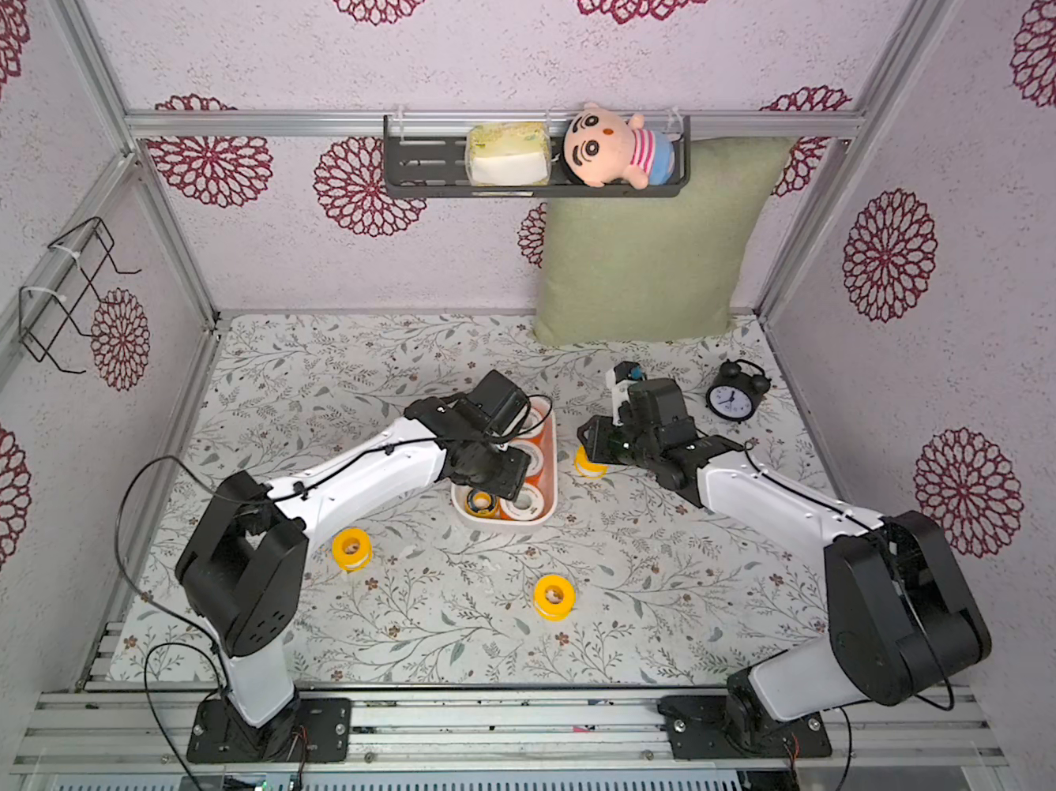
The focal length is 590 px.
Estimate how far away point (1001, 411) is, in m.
0.747
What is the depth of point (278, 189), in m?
1.064
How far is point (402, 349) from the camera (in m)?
1.181
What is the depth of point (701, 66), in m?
0.916
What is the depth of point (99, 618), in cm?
89.0
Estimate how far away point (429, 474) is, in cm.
60.0
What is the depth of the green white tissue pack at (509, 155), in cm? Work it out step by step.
Edge pixels: (467, 155), (551, 155)
True span: about 13.2 cm
Apparent span = 551 - 467 = 84 px
Depth = focal length * true span / apparent span = 590 * 13.2 / 84 = 92.7 cm
